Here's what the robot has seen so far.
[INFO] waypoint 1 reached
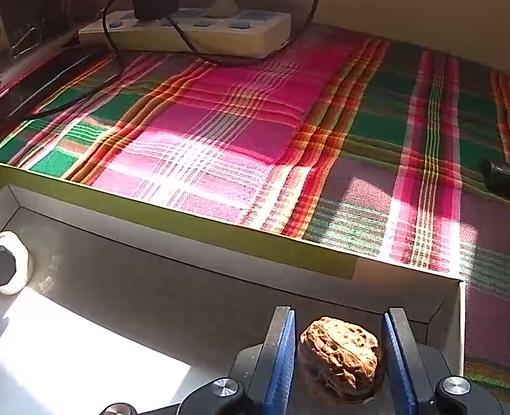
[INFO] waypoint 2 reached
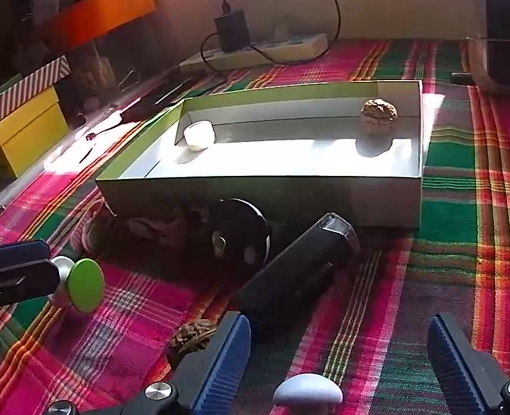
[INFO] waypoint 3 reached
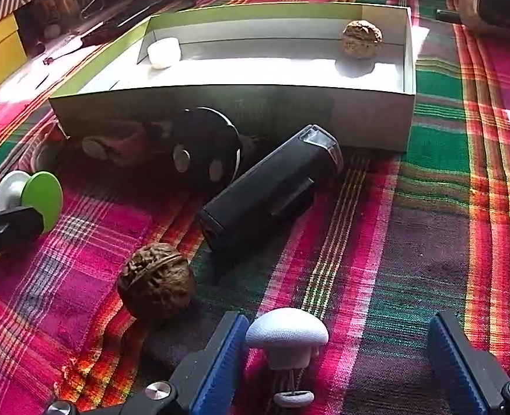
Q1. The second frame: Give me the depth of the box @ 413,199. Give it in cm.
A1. About 17.8 cm

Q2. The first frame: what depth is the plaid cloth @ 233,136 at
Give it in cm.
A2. About 22.4 cm

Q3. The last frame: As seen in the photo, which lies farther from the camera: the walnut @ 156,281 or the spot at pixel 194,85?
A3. The spot at pixel 194,85

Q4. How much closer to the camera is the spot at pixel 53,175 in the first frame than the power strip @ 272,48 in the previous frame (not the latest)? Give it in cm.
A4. 30.4 cm

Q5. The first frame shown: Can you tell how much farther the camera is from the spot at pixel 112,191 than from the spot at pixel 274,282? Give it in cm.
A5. About 5.5 cm

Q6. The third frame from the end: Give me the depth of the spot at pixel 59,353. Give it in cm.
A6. About 13.0 cm

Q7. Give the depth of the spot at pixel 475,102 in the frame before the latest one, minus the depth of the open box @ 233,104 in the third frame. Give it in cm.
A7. 10.8 cm

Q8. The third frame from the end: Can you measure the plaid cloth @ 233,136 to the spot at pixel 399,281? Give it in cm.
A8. About 14.4 cm

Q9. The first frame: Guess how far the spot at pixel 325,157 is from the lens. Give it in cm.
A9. About 20.5 cm

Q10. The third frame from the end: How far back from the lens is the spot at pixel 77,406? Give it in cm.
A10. About 11.5 cm

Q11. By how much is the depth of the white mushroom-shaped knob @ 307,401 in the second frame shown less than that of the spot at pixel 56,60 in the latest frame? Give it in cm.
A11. 30.1 cm

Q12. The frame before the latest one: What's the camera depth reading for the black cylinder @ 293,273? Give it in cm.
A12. About 15.8 cm

